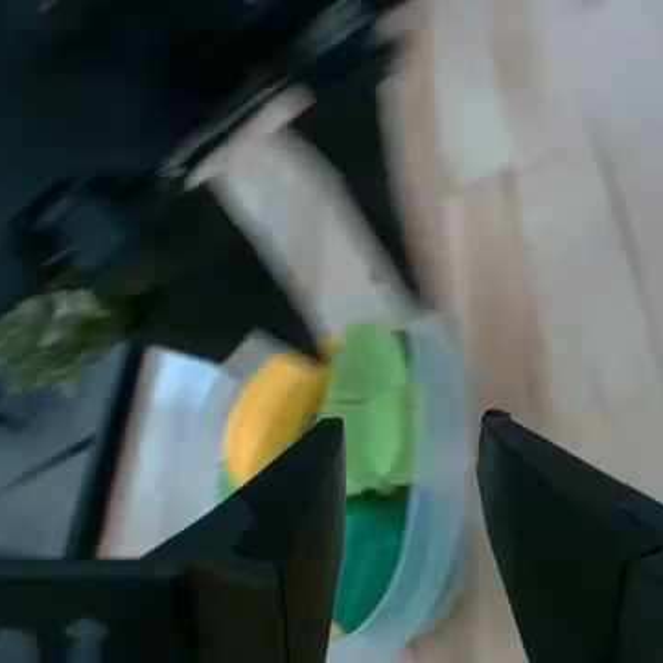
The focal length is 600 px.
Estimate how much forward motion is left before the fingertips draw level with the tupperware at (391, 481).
Approx. 99 millimetres
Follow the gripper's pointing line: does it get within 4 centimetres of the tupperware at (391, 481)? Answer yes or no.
No
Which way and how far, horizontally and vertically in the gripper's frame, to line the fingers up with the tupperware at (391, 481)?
4 millimetres to the right; 74 millimetres down
